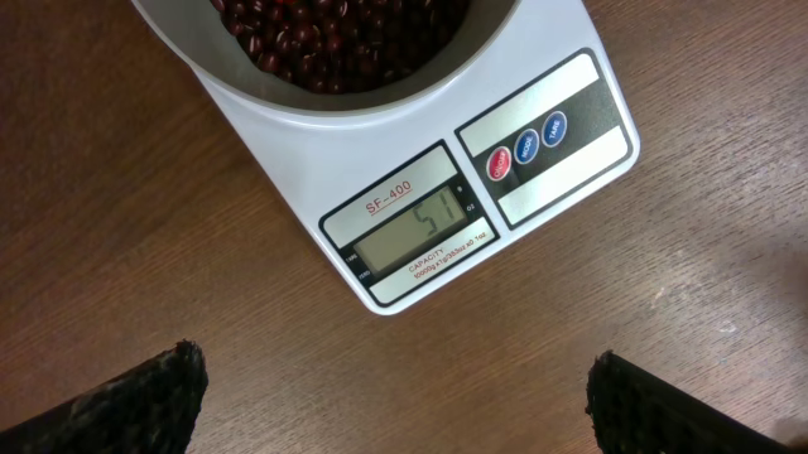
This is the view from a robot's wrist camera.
1. How far off is the scale at (556, 177) from whoever took this picture, in centimeters? Answer in JSON.
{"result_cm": 19.2}
2. L/R offset to the scale at (556, 177) from the tips, in centimeters? Answer in JSON. Count right as positive.
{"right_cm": 7.1}
3. What vertical offset, in the gripper frame, lies between the scale at (556, 177) and the gripper's approach axis, in centimeters? Answer in JSON. Use signs: + is up.
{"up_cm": 0.9}
